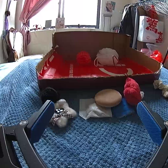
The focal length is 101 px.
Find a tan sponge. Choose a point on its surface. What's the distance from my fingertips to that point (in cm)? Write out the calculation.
Where the fingertips would meet: at (95, 99), depth ~ 13.1 cm
Tan sponge: at (108, 98), depth ~ 19.3 cm
Ahead = object depth - fingertip depth = 19.3 - 13.1 = 6.2 cm
Right of the fingertips ~ 2.6 cm
Down from the fingertips ~ 1.4 cm
Total distance = sqrt(ahead**2 + right**2 + down**2) = sqrt(6.2**2 + 2.6**2 + 1.4**2) = 6.9 cm
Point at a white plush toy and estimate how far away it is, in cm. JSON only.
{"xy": [62, 113], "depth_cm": 15.5}
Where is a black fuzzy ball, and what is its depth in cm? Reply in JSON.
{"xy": [49, 94], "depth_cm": 18.0}
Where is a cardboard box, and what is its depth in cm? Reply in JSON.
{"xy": [96, 81], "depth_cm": 23.4}
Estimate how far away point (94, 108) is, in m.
0.18
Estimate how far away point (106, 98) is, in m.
0.19
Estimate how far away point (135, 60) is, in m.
0.41
